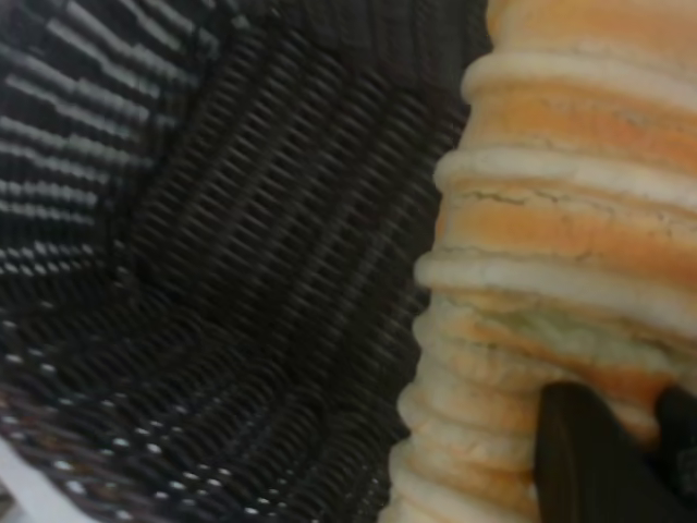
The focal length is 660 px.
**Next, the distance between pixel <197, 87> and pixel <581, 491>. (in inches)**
10.3 in.

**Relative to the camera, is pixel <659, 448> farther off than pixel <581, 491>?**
Yep.

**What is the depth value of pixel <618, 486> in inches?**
3.6 in.

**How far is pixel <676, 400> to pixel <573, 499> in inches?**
1.5 in.

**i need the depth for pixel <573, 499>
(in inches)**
3.5 in.

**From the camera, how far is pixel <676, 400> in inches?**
4.5 in.

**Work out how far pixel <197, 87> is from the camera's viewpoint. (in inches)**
12.0 in.

